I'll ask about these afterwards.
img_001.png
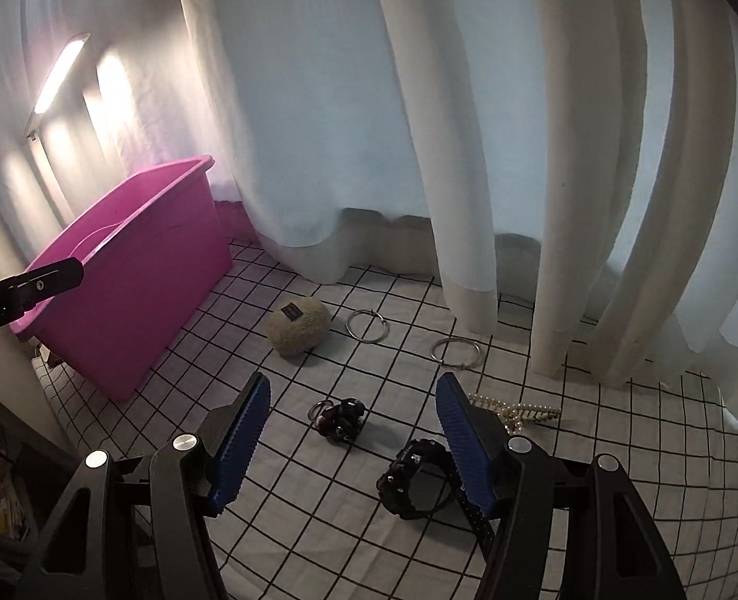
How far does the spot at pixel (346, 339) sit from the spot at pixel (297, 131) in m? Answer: 0.244 m.
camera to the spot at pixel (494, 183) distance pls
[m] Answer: 0.309 m.
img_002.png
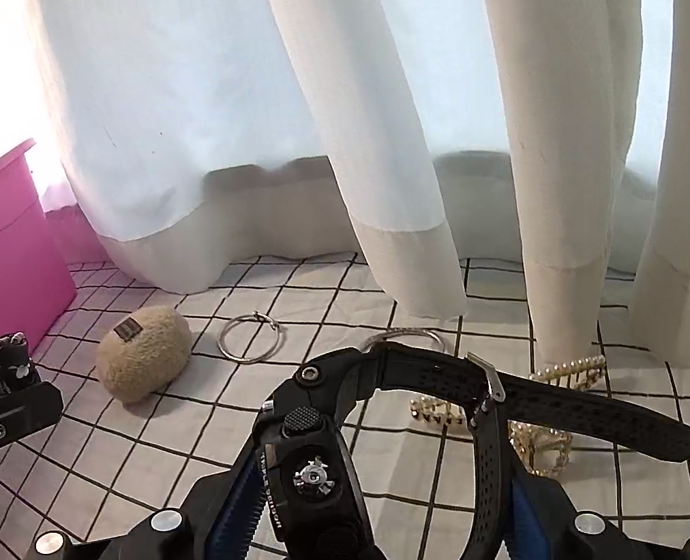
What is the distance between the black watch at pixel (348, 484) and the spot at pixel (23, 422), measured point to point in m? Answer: 0.136 m.
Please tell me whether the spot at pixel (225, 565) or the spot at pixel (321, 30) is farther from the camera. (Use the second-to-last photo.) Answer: The spot at pixel (321, 30).
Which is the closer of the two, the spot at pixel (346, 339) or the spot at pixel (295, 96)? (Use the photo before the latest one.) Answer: The spot at pixel (295, 96).
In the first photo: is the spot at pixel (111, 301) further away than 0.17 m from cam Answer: Yes.
